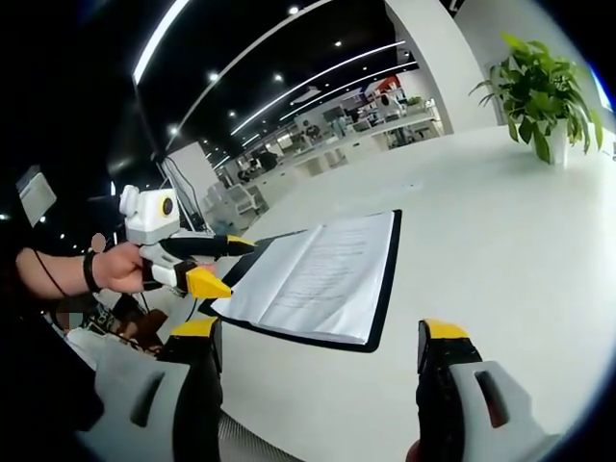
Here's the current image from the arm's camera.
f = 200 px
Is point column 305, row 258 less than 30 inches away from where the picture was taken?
Yes.
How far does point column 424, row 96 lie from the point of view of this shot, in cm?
449.4
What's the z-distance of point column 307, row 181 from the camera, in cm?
119.3
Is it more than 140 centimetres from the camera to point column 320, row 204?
No.
